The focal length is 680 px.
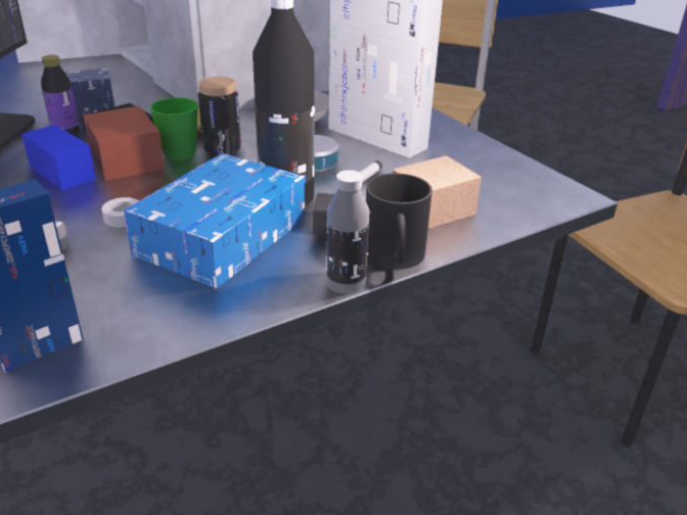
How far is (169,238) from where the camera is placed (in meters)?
0.885

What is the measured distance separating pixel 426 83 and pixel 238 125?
337mm

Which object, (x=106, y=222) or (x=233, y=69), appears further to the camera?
(x=233, y=69)

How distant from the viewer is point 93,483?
1.618 metres

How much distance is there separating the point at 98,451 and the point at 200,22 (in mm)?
1078

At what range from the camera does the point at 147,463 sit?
1673 millimetres

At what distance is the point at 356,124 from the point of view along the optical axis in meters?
1.278

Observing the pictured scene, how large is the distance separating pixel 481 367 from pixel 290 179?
1.195 meters

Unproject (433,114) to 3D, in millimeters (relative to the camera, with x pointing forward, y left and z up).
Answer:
(1403, -185, 292)

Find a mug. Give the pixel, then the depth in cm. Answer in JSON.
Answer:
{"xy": [398, 220], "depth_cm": 87.2}

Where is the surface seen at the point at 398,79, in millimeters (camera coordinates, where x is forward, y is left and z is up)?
(1172, -93, 305)

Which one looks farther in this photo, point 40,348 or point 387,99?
point 387,99

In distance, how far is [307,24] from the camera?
1404mm

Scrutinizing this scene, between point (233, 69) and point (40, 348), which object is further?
point (233, 69)

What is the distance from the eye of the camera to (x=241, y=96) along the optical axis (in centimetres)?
139.2

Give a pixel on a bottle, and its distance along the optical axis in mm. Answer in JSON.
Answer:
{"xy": [58, 95], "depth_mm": 1231}

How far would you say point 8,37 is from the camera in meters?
1.346

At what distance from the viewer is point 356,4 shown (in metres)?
1.165

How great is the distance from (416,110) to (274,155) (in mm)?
303
